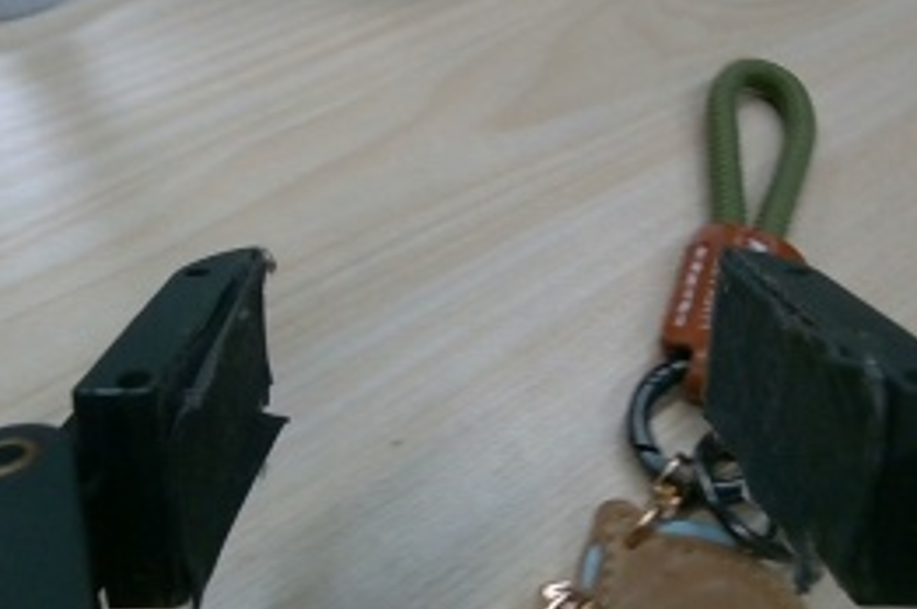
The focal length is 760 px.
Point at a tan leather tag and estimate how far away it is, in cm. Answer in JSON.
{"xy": [701, 607], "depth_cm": 11.2}
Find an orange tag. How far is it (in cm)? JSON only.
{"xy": [691, 306], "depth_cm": 14.4}
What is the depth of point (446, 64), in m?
0.206
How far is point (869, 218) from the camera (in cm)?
17.4
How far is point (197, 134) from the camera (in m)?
0.186
